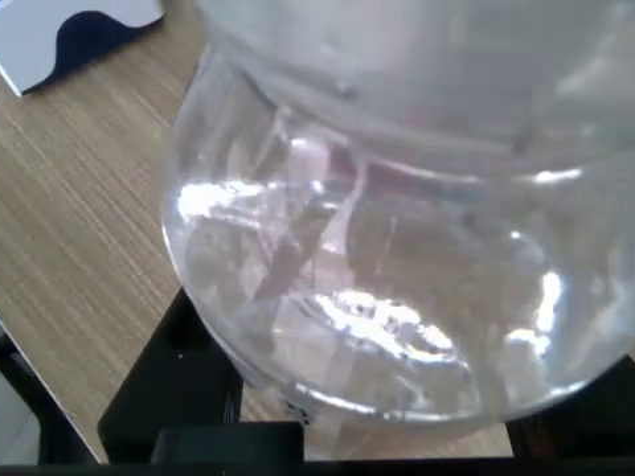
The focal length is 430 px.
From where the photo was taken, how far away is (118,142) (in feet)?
0.939

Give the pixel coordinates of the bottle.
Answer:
(426, 265)

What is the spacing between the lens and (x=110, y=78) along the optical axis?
1.002ft

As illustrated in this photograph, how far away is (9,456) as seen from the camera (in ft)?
2.384

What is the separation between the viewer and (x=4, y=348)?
820 mm

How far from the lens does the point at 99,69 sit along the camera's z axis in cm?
30.8

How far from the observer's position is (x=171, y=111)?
11.63 inches

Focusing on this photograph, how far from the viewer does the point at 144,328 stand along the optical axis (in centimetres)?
23.9

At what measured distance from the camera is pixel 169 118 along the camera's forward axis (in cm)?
29.4
